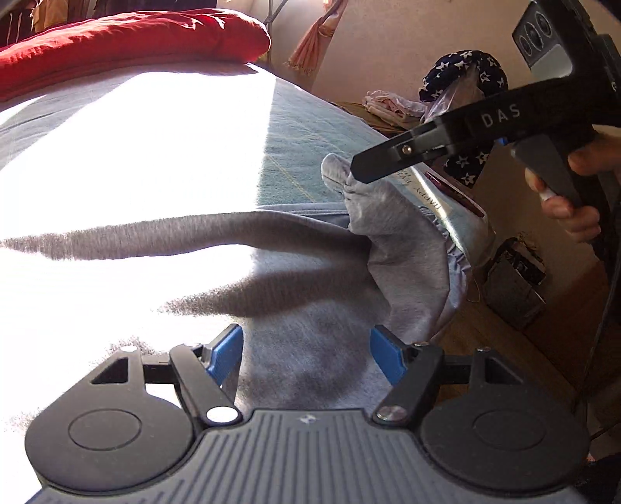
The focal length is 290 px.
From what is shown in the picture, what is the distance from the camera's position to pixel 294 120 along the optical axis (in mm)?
465

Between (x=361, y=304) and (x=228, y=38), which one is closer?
(x=361, y=304)

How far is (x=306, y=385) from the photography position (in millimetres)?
152

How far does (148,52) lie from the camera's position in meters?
0.51

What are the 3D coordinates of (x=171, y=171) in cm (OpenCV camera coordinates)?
(-13.0, -8.7, 24.6)

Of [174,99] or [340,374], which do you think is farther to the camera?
[174,99]

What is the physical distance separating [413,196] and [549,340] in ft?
4.82

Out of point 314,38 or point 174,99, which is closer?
point 174,99

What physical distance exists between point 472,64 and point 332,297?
110.1cm

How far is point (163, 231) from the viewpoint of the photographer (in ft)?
0.59

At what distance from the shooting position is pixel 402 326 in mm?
190

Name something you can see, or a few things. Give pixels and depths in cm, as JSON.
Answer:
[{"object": "dark red phone", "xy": [453, 192], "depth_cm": 51.6}, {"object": "dark bag", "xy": [512, 283], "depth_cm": 119.6}, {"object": "grey fabric", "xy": [392, 248], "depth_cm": 20.6}]

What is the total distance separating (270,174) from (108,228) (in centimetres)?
17.6

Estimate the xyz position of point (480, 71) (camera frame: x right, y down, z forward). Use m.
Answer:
(0.638, -0.706, 0.760)

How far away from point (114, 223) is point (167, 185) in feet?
0.24

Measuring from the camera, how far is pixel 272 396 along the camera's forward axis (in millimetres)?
141

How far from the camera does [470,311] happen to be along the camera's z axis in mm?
1231

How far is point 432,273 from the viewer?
0.20m
